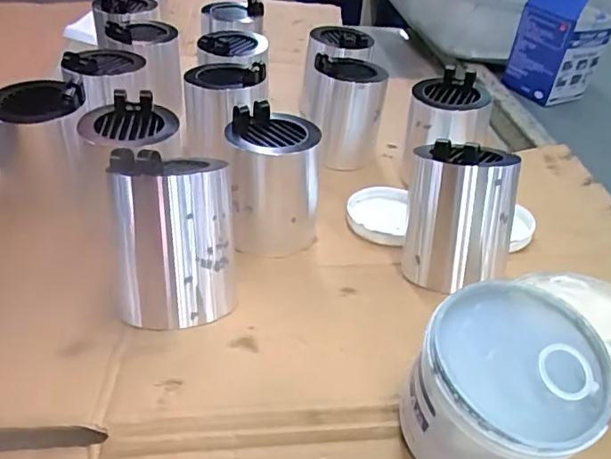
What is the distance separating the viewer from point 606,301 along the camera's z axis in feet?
1.156

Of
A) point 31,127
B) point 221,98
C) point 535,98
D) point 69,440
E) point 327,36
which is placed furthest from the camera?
point 535,98

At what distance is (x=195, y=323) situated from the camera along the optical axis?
0.389 meters

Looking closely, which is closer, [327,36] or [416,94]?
[416,94]

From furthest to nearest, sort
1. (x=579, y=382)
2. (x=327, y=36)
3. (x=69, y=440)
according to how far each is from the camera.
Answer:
1. (x=327, y=36)
2. (x=69, y=440)
3. (x=579, y=382)

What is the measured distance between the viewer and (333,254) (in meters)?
0.531

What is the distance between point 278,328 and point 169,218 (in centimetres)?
10.8

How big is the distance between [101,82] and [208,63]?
13.3 cm

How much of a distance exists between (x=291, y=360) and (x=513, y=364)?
0.472 feet

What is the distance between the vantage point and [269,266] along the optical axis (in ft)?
1.670

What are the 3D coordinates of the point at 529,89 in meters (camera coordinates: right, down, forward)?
(0.360, -0.225, 0.864)

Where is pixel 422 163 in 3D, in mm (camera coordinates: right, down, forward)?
(96, -54, 445)

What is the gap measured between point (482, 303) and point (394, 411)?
8.8cm

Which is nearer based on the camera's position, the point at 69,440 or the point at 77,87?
the point at 69,440

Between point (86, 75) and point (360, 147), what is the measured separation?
0.317m

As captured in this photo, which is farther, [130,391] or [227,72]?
[227,72]

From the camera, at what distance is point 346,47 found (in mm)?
687

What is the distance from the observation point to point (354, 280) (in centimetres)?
48.2

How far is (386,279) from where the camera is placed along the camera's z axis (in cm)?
48.7

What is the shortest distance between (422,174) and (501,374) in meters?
0.223

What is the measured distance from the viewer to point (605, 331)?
0.315m

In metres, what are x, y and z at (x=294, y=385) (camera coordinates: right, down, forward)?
(-0.007, 0.093, 0.329)

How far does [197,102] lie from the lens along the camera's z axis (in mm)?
590
